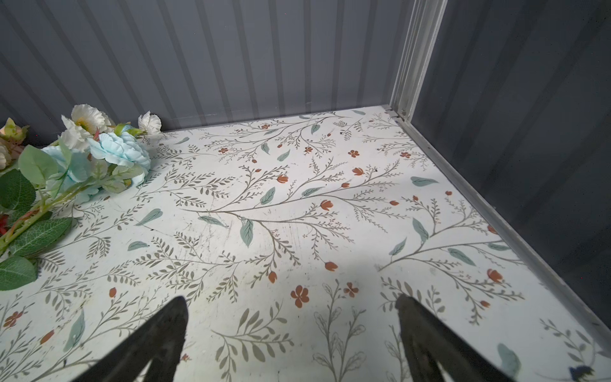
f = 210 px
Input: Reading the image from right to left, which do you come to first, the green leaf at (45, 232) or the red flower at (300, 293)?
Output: The red flower
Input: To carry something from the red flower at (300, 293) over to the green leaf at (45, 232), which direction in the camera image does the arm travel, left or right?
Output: Left
